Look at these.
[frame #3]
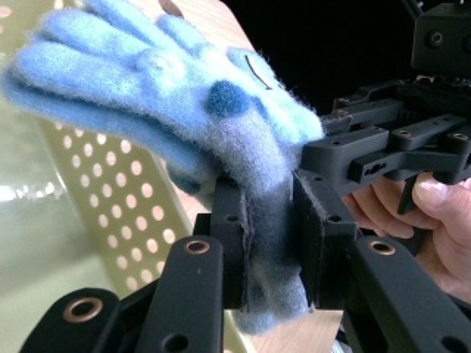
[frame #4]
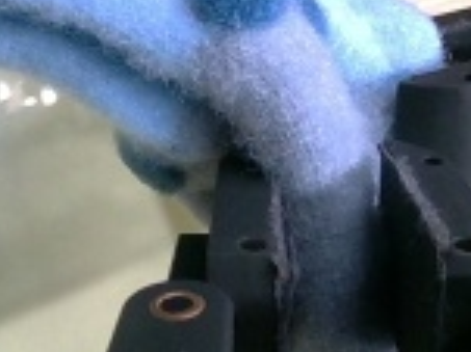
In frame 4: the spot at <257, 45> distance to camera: 8 cm
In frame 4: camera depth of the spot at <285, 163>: 8 cm
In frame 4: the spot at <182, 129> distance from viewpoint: 9 cm
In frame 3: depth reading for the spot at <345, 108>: 17 cm
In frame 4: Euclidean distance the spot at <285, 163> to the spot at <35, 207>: 14 cm
